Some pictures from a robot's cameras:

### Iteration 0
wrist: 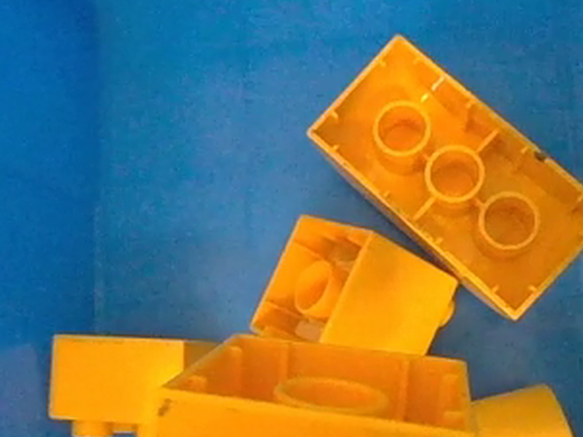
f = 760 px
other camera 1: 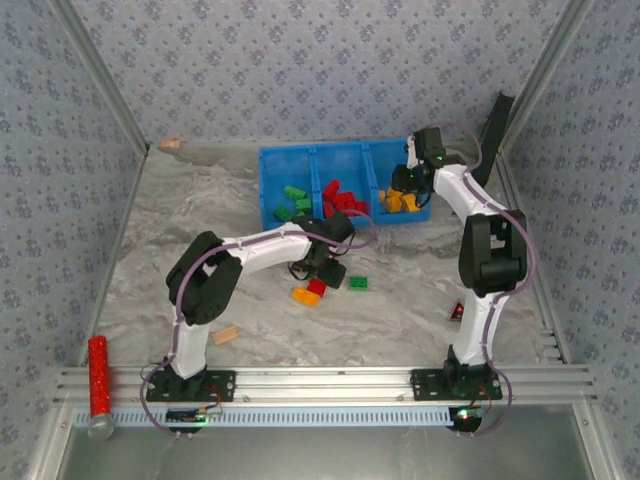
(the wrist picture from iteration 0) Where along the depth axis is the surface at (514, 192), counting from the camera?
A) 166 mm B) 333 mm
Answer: A)
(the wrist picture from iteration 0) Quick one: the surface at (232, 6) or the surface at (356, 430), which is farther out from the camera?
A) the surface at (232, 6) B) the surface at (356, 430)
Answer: A)

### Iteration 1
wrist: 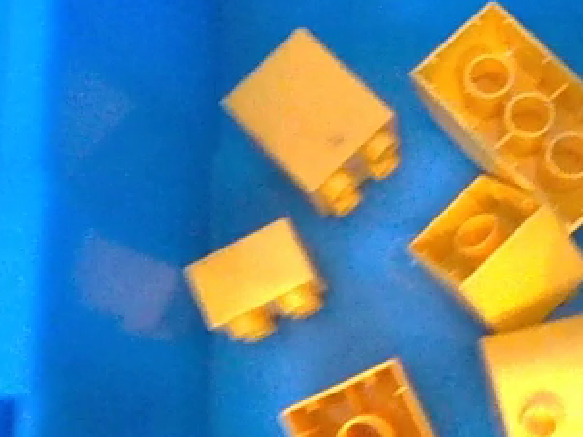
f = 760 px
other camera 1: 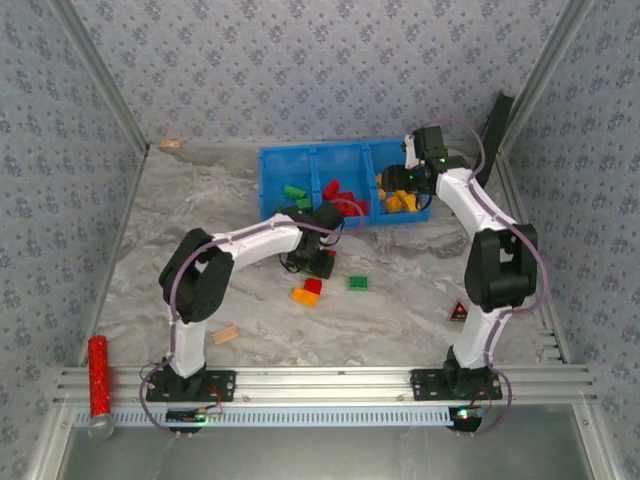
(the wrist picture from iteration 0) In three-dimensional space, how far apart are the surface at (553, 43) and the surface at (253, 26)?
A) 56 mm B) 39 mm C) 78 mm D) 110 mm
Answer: C)
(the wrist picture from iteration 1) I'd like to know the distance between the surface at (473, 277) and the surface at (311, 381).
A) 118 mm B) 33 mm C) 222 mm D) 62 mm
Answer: D)
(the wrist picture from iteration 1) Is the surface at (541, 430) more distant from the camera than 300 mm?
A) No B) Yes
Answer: A)
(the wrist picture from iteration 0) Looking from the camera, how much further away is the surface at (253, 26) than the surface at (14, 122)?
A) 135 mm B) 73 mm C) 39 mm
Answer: C)
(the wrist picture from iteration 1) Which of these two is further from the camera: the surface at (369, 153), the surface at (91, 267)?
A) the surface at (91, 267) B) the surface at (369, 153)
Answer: B)
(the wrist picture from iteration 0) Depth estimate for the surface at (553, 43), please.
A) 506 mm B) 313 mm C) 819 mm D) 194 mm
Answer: D)
